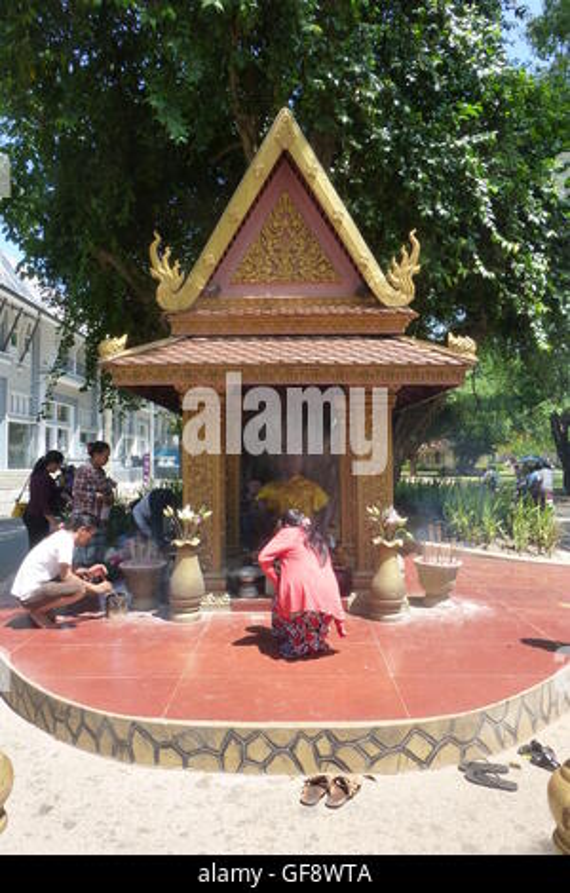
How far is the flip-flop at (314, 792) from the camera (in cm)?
362.8
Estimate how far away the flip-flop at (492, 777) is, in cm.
382.0
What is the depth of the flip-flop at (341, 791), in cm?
360.4
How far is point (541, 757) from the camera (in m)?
4.078
